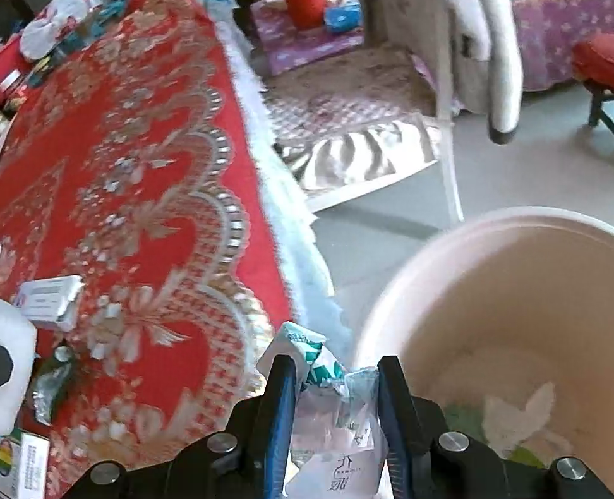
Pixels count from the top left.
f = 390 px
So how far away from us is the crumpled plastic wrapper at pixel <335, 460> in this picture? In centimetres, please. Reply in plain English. The crumpled plastic wrapper at pixel <335, 460> sits 10.3cm from the camera.
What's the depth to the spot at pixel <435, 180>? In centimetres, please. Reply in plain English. The z-distance from the camera to the spot at pixel <435, 180> is 117.9cm.
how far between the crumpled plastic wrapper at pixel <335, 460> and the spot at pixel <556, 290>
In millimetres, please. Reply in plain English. Between the crumpled plastic wrapper at pixel <335, 460> and the spot at pixel <556, 290>, the distance is 300mm.
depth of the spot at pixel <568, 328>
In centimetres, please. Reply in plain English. The distance from the camera to the spot at pixel <568, 328> is 33.1cm.
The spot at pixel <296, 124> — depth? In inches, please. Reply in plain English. Measured from the camera, the spot at pixel <296, 124> is 31.9in away.
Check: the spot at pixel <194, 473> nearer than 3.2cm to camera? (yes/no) no
